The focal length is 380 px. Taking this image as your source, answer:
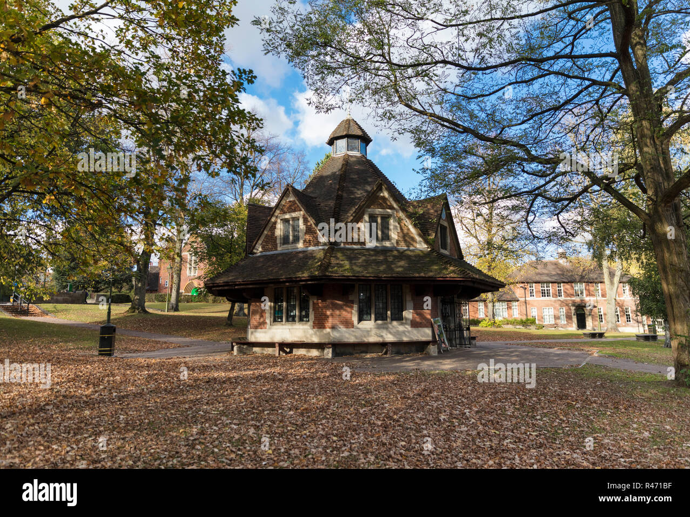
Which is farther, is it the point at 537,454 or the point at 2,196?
the point at 2,196

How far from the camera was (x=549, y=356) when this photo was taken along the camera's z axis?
17.4 m

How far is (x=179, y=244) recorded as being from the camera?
3461 cm

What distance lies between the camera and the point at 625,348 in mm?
22862

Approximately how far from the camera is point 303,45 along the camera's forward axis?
11.0m

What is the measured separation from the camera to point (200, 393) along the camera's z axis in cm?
858

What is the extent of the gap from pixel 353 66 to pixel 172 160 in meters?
6.55

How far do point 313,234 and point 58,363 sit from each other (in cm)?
1035

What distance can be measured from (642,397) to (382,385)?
21.1ft

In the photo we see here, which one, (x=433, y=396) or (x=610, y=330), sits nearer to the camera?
(x=433, y=396)

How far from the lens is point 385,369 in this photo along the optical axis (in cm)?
1245

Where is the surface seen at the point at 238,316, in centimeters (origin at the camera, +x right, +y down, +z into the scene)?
(-1090, 599, 3881)

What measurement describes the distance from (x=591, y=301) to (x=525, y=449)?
6174 cm

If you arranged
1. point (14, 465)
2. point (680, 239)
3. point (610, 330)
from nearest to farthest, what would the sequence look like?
1. point (14, 465)
2. point (680, 239)
3. point (610, 330)

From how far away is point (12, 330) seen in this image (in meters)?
22.3

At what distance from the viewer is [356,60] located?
1132 cm

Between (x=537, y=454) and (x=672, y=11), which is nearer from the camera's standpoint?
(x=537, y=454)

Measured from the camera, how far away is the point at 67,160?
9334mm

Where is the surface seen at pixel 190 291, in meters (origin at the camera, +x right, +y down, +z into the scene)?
(-25.58, 5.52, 62.45)

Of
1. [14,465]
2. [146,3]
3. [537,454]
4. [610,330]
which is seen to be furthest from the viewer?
[610,330]

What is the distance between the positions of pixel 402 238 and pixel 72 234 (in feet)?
40.9

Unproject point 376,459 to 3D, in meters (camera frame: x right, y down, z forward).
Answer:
(0.44, 2.78, 5.19)
